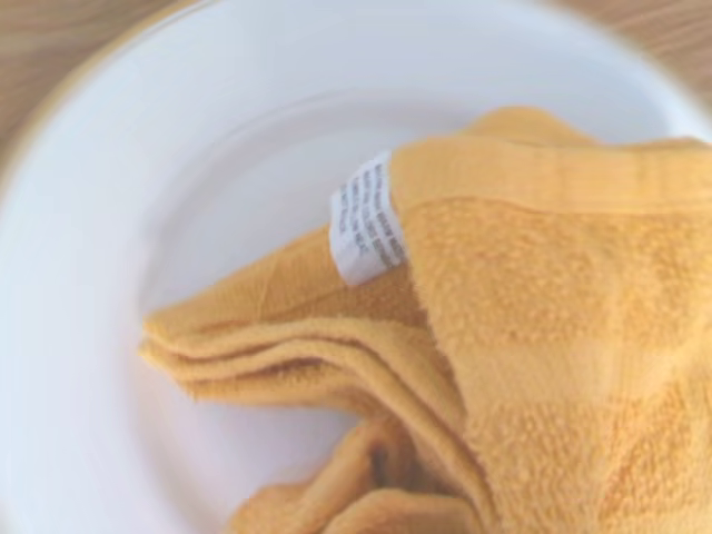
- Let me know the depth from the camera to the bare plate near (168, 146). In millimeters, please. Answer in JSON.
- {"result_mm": 214}
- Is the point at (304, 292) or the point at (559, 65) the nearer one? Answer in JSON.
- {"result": "point at (304, 292)"}
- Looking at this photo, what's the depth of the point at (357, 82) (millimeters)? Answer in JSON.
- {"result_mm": 224}
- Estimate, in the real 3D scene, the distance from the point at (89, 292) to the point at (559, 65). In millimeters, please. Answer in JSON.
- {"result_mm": 169}
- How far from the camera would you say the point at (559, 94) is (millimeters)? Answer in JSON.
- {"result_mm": 226}
